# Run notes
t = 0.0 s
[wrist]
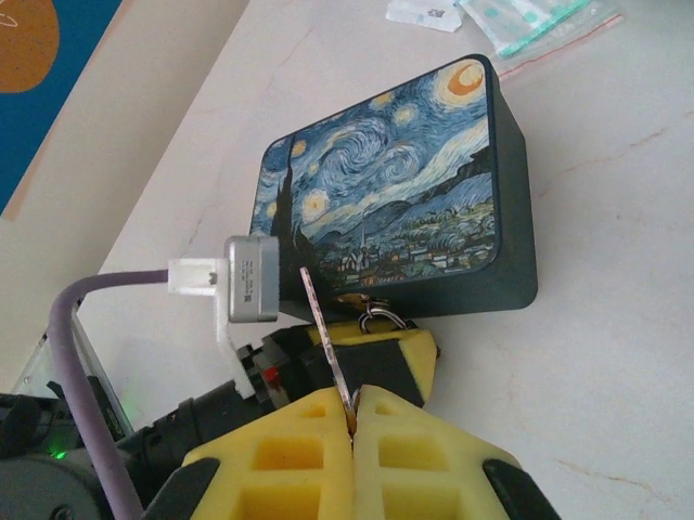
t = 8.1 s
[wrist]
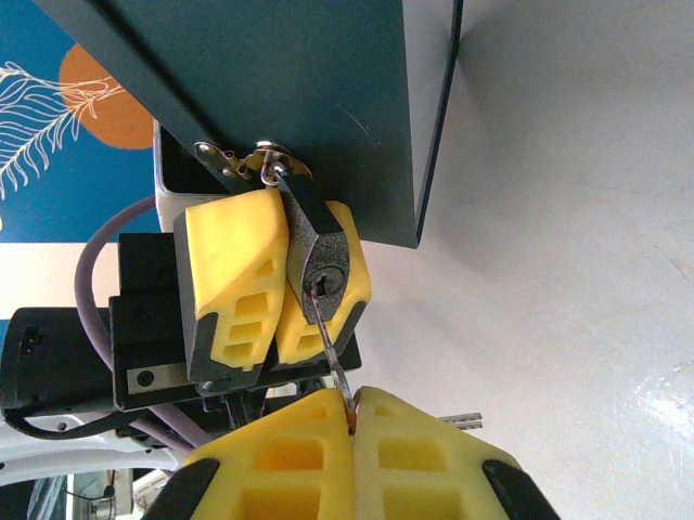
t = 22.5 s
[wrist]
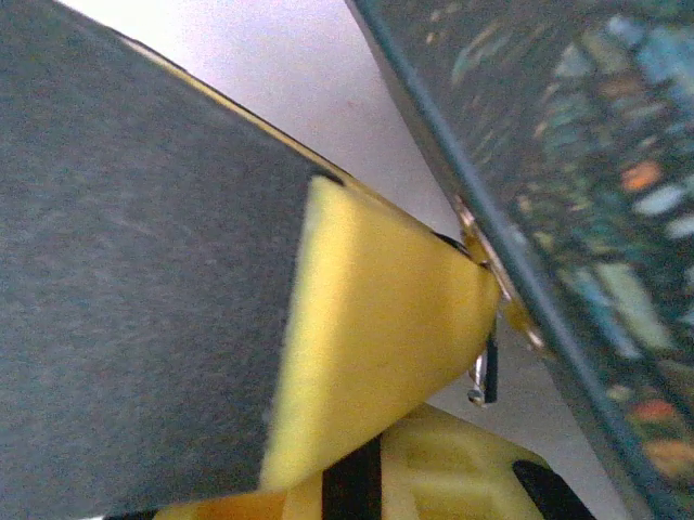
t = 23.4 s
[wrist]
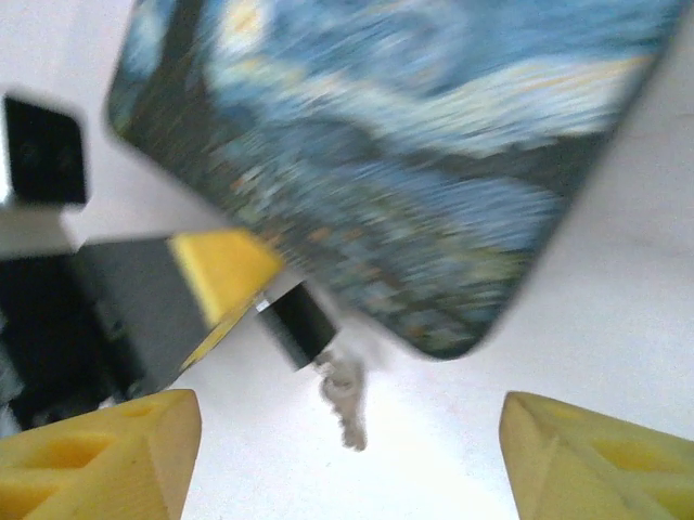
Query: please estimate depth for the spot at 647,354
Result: I'd say 0.146 m.
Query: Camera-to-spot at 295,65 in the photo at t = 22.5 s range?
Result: The depth is 0.140 m.
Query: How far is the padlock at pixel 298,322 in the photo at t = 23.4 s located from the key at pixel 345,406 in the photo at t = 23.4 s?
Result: Around 0.054 m.
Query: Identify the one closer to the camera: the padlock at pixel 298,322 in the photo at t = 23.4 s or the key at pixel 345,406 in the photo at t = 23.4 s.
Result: The padlock, it seems.
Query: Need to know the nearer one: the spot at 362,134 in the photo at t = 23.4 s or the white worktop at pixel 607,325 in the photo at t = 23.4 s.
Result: The spot at 362,134 in the photo at t = 23.4 s is nearer the lens.
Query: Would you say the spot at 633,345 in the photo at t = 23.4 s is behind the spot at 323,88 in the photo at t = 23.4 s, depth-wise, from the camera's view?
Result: Yes
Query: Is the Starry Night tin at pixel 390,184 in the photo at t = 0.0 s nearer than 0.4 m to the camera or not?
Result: Yes
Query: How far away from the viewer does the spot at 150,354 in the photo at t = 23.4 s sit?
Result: It's 0.153 m away.
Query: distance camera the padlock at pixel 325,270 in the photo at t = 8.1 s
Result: Somewhere near 0.114 m.
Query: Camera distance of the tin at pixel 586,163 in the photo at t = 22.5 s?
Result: About 0.042 m from the camera.
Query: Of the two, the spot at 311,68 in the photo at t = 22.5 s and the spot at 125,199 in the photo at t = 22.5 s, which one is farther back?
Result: The spot at 311,68 in the photo at t = 22.5 s lies farther out.
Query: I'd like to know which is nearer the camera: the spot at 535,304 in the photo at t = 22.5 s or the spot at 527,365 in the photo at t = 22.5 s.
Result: It's the spot at 535,304 in the photo at t = 22.5 s.
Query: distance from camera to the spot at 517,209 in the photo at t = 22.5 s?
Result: 0.046 m or so.
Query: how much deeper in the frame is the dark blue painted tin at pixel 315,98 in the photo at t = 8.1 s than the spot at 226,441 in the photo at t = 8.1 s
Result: 0.026 m farther.
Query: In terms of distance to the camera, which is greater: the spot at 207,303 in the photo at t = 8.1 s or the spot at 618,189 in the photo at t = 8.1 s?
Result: I'd go with the spot at 618,189 in the photo at t = 8.1 s.
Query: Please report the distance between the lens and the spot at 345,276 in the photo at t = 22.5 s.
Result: The depth is 0.042 m.
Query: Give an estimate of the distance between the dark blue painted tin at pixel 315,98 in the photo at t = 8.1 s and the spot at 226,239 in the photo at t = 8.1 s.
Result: Close to 0.043 m.
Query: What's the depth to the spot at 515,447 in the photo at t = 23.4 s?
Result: Looks like 0.087 m.
